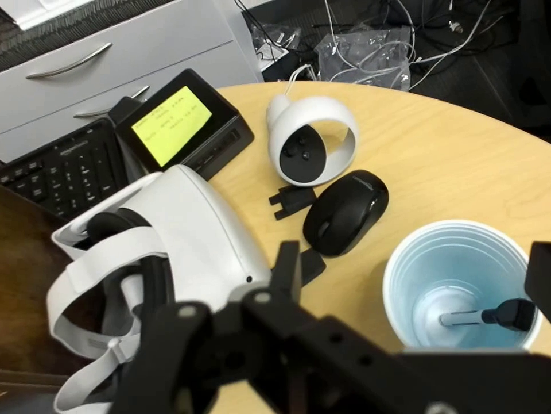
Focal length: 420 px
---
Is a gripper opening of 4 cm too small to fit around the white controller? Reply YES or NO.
YES

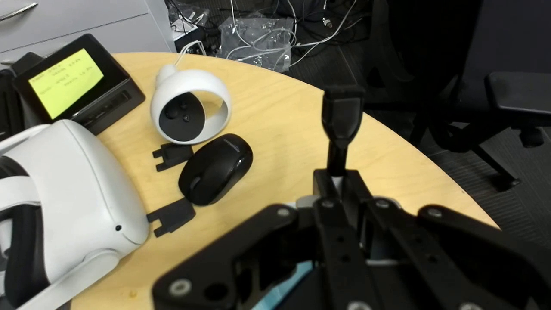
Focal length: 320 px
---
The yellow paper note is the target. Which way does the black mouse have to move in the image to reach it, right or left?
left

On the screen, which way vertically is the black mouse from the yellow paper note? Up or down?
down

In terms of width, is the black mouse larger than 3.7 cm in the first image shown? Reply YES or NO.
YES

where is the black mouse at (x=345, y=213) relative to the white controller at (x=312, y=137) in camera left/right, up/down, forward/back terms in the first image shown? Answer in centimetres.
3.4 cm to the right, then 7.9 cm down, then 4.8 cm back

